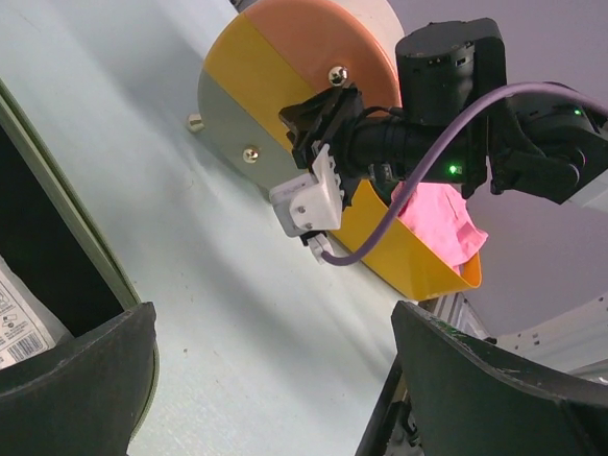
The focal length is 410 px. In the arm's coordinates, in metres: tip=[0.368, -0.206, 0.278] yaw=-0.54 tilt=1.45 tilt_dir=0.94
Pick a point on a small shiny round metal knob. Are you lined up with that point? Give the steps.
Small shiny round metal knob: pixel (338, 76)
Where the gripper would land if lowered vertically: (72, 408)
Offset right in the picture ≈ 0.133 m
Offset up in the picture ≈ 0.314 m
Picture right, in the arm's axes = (cos(yaw), sin(yaw)) = (cos(-0.54), sin(-0.54)) = (0.858, -0.514)
Picture up, in the arm's axes = (-sin(yaw), cos(yaw)) = (0.514, 0.858)
Move = offset right * picture right + offset up * picture up = 0.133 * (0.858, -0.514) + 0.314 * (0.514, 0.858) = (0.276, 0.201) m
Target = tip + move = (0.368, -0.206) + (0.276, 0.201) = (0.644, -0.005) m
Distance to move = sqrt(0.276^2 + 0.201^2) = 0.341 m
Lined up (within 0.02 m)? 0.341 >= 0.02, so no
